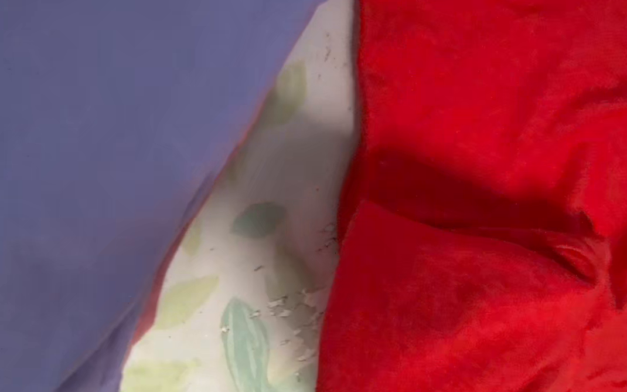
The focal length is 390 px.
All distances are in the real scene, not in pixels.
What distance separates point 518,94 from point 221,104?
15.6 centimetres

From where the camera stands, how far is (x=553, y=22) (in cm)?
22.2

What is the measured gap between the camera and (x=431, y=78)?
0.203m

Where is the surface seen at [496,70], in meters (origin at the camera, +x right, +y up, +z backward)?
(0.094, 0.058, -0.213)

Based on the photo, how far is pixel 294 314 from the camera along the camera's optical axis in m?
0.197

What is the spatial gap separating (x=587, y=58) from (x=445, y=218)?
11.8 cm

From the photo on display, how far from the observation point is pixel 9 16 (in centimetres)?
14.0

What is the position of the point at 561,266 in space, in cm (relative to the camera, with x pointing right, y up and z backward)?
(12.7, -3.5, -19.9)

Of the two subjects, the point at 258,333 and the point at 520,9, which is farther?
the point at 520,9

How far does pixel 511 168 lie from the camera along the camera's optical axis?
217 mm

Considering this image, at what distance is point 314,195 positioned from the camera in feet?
0.639

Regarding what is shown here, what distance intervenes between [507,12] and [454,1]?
3.1 cm

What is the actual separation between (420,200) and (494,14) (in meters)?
0.094

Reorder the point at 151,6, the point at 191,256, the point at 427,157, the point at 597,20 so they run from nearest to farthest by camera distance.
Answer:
the point at 151,6 → the point at 191,256 → the point at 427,157 → the point at 597,20

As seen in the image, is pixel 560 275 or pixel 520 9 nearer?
pixel 560 275

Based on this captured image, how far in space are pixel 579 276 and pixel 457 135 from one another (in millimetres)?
95

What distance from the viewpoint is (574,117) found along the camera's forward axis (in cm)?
22.5

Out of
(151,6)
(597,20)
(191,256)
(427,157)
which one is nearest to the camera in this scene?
(151,6)

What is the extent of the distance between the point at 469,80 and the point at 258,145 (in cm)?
11.1

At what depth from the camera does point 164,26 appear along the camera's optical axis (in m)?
0.148

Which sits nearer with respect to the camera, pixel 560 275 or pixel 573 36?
pixel 560 275

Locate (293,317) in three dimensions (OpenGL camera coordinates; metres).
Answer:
(-0.011, -0.060, -0.197)

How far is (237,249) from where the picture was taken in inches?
7.30
